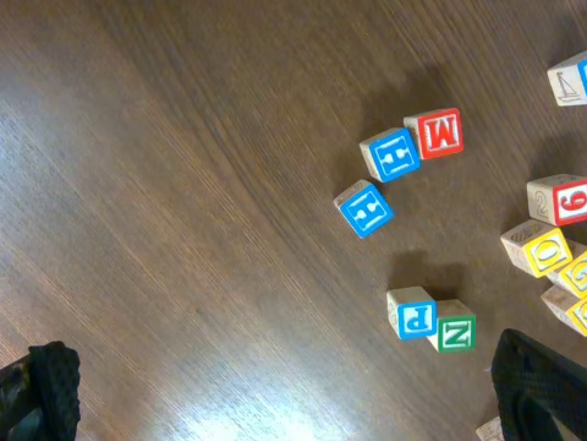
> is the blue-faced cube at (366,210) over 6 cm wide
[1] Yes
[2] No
2
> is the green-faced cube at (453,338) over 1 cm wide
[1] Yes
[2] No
1
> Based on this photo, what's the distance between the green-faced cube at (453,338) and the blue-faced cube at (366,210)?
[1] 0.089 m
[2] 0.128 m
2
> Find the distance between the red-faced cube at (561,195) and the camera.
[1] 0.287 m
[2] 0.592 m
1
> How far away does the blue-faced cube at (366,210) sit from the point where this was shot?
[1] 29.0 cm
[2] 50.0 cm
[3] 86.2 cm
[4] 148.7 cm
1
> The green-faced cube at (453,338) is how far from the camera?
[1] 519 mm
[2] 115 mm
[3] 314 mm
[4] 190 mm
3
